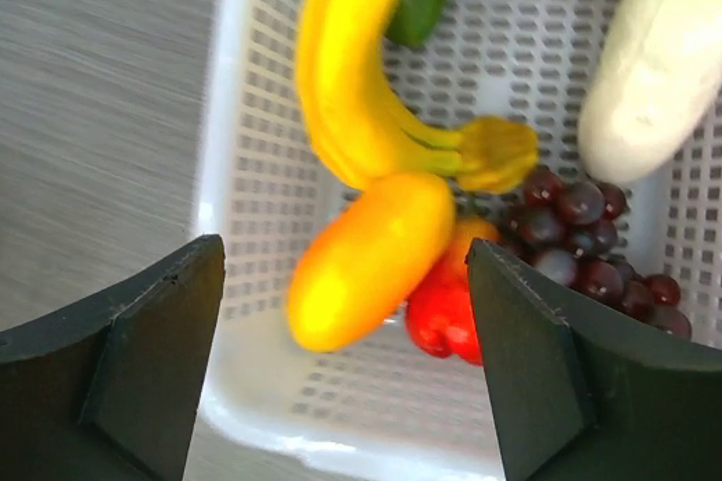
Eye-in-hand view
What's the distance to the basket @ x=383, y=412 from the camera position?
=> It's roughly 25.4 cm from the lens.
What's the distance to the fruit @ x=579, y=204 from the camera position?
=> It's roughly 25.0 cm from the lens.
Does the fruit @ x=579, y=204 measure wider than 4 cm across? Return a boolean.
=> False
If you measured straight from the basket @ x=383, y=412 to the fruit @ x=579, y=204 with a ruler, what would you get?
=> Around 13.3 cm.
